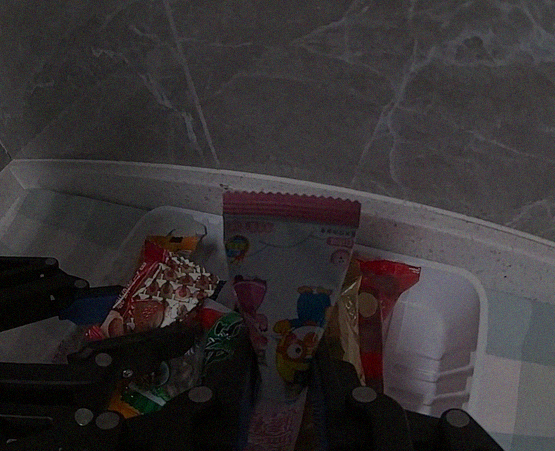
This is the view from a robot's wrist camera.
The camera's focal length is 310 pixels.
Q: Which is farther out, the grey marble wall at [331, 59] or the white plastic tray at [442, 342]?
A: white plastic tray
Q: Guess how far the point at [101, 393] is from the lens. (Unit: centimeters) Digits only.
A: 8.6
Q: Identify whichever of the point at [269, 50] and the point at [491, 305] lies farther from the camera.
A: point at [491, 305]
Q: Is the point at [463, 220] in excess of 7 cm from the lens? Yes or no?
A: Yes
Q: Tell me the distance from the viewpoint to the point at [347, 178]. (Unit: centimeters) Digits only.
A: 19.5
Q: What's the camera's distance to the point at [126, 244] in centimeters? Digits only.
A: 24.1
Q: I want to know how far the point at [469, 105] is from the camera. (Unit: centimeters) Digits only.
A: 12.4
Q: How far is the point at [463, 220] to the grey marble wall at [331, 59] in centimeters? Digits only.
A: 12.5
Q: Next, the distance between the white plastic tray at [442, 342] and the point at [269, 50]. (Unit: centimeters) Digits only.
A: 20.7
